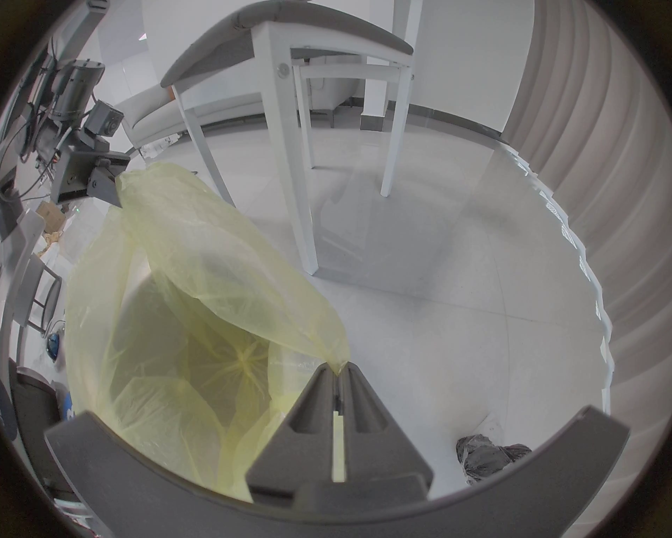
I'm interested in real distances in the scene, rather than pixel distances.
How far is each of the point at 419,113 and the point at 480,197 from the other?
1.303 metres

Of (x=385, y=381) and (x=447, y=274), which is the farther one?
(x=447, y=274)

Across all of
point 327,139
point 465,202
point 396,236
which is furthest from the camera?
point 327,139

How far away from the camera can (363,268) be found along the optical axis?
0.419 metres

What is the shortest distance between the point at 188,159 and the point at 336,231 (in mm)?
1233

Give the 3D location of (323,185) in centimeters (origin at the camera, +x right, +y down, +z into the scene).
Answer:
(-4.5, -29.3, 60.6)

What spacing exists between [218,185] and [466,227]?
74.1cm

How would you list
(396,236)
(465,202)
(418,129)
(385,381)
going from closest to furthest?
(385,381)
(396,236)
(465,202)
(418,129)

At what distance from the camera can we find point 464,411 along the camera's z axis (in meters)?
0.244

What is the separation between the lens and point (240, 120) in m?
1.341

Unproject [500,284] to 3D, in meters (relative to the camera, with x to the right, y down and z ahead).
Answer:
(0.443, 0.040, 0.382)

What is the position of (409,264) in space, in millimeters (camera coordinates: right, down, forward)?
(177, -12, 422)

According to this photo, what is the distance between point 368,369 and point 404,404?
0.310 ft

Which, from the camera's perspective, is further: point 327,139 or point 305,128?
point 327,139

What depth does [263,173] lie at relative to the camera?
68.0 cm

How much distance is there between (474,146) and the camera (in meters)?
0.926

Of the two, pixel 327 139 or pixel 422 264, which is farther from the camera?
pixel 327 139

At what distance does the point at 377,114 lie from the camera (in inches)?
33.39

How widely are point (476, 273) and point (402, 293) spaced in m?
0.228

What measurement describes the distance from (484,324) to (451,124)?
185.0 centimetres

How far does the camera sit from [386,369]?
303 mm

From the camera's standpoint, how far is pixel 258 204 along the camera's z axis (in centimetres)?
56.4

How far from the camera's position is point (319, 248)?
0.454 metres
